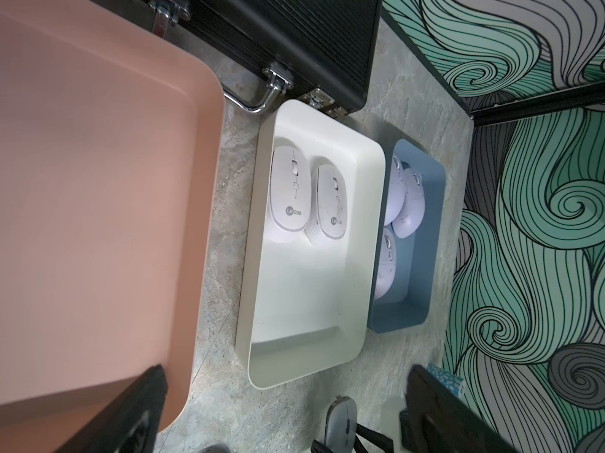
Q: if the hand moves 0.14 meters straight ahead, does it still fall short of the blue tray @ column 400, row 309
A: Yep.
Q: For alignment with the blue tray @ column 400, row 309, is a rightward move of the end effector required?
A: Yep.
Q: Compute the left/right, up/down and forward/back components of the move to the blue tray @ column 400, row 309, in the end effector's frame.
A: 0.209 meters to the right; 0.243 meters down; 0.291 meters forward.
